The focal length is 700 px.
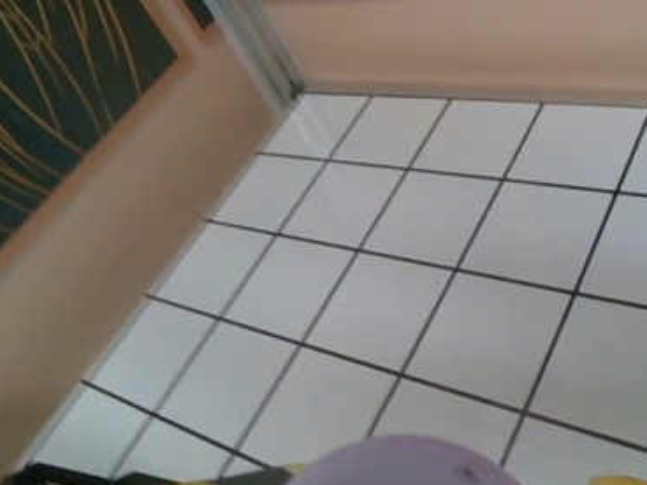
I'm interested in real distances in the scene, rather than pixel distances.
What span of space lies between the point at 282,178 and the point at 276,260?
4.64 inches

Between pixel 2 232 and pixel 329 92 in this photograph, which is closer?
pixel 2 232

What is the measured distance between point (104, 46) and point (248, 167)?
7.34 inches

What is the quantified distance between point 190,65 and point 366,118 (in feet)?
0.683

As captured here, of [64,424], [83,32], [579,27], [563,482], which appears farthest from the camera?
[83,32]

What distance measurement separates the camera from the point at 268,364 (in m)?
0.578

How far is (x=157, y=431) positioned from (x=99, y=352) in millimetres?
136

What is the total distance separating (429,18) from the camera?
2.250 feet

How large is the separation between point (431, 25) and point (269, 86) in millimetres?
248

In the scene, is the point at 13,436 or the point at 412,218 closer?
the point at 412,218

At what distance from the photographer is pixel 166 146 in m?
0.779

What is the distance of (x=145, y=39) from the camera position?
0.742 m

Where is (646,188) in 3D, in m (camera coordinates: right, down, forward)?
(0.252, -0.042, 0.522)

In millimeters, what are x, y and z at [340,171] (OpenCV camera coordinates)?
(18, -71, 702)

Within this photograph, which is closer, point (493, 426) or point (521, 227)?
point (493, 426)

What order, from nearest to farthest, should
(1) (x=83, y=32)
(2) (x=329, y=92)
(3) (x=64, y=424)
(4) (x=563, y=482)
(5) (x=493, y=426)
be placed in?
1. (4) (x=563, y=482)
2. (5) (x=493, y=426)
3. (3) (x=64, y=424)
4. (1) (x=83, y=32)
5. (2) (x=329, y=92)

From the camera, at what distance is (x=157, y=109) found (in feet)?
2.515

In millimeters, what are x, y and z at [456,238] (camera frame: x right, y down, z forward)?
(112, -4, 576)

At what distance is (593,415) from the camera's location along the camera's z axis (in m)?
0.427

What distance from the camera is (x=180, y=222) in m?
0.784

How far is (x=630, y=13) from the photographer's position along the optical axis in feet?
1.835

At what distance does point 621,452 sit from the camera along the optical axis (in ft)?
1.325

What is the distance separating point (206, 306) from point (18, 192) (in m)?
0.202
